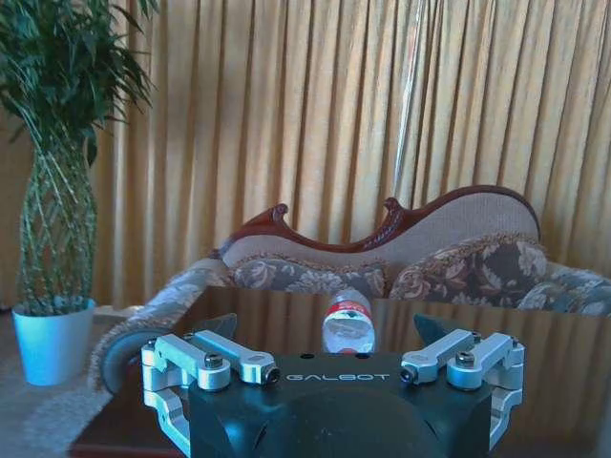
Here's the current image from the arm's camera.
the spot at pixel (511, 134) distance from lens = 2.45 m
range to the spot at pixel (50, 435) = 1.42 m
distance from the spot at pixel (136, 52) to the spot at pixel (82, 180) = 0.97 m
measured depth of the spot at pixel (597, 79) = 2.40 m
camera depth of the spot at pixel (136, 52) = 2.22 m
